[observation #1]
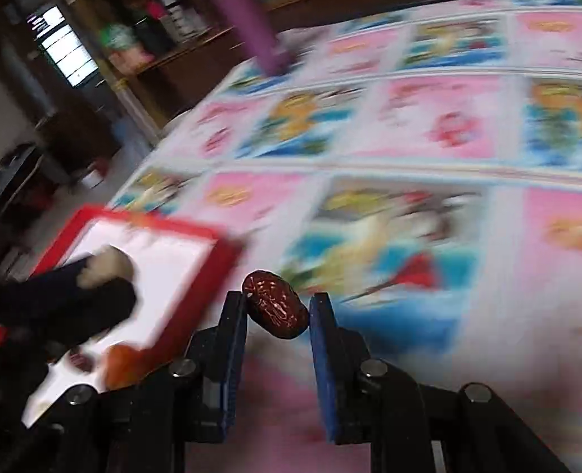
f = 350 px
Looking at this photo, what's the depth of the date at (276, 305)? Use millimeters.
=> ~119 mm.
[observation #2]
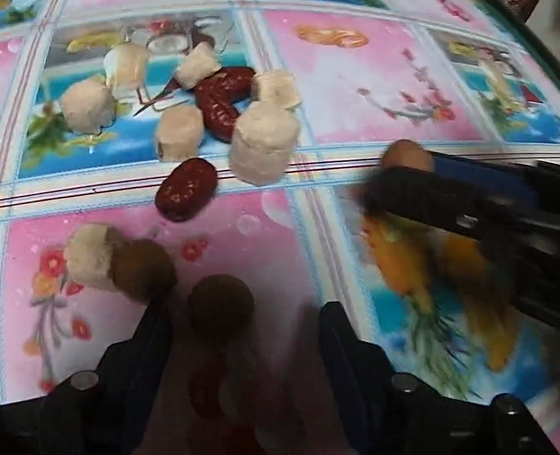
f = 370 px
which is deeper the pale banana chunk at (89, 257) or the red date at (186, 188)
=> The red date.
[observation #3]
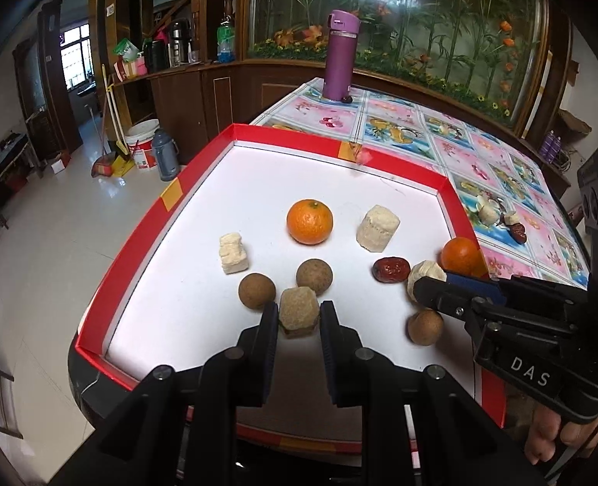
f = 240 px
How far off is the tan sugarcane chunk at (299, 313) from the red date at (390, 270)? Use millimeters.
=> ~73 mm.
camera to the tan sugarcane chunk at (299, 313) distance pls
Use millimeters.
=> ~113 mm.
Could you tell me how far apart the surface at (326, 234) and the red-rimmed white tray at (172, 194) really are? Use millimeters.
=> ~123 mm.
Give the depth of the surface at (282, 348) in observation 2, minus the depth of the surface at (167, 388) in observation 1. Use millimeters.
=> 56 mm.
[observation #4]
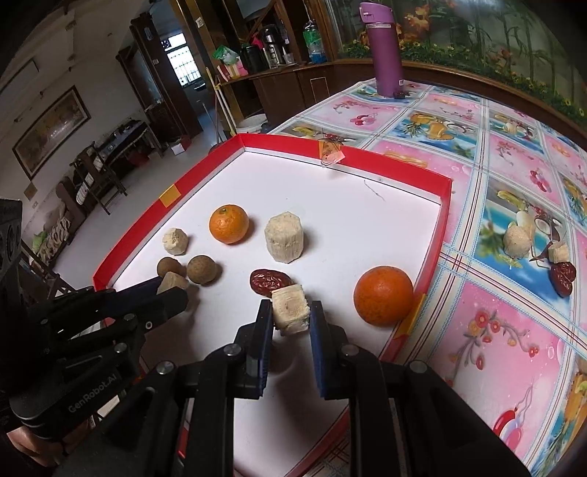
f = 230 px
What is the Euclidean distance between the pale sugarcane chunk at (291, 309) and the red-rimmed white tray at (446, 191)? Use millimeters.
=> ~153 mm.
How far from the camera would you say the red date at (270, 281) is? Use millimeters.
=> ~138 mm.
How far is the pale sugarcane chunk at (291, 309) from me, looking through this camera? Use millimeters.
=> ~114 mm.
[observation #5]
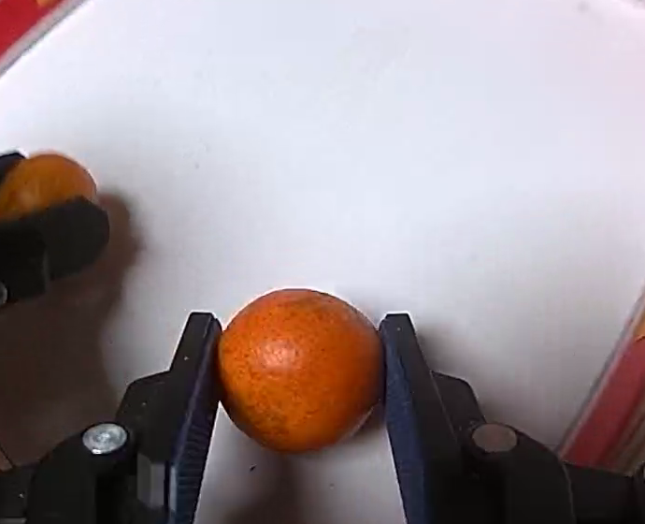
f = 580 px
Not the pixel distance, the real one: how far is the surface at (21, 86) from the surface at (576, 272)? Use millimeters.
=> ~219 mm.
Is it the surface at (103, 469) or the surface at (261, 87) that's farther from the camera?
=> The surface at (261, 87).
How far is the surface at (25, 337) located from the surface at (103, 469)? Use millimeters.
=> ~103 mm.
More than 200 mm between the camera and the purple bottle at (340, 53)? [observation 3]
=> Yes.
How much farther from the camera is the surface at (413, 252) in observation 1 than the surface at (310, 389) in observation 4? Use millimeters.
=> 84 mm.
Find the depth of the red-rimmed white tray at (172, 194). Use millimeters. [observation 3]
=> ~167 mm.
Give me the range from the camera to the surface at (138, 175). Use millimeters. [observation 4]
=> ~2790 mm.
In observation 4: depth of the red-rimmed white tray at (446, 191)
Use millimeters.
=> ~148 mm.
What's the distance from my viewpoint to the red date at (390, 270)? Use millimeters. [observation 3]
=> ~149 mm.
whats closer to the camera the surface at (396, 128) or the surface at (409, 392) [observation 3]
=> The surface at (409, 392).
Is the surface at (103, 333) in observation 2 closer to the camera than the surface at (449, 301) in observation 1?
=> Yes.
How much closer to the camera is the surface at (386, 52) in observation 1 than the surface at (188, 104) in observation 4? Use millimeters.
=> 2353 mm.
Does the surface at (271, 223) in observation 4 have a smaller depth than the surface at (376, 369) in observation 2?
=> No.
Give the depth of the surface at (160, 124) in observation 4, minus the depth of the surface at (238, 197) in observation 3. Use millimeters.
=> 2901 mm.
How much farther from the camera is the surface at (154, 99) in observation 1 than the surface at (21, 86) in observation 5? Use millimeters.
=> 1752 mm.
